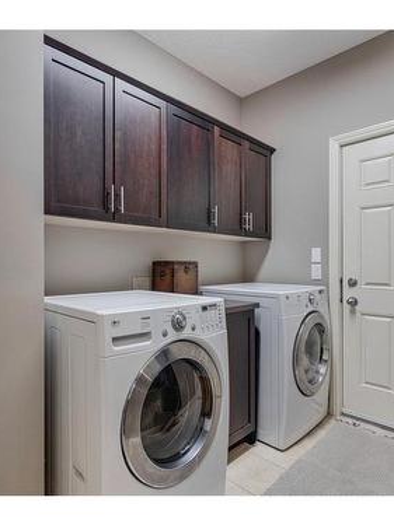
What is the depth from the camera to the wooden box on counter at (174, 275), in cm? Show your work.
Edge pixels: (151, 277), (198, 277)
True size across the line of sight ~ 31.5 cm
Size in pixels = 198 - 151 = 47 px
Focal length ~ 330 px
Distance from the camera = focal length * true size / size in pixels = 330 * 31.5 / 47 = 221.2 cm
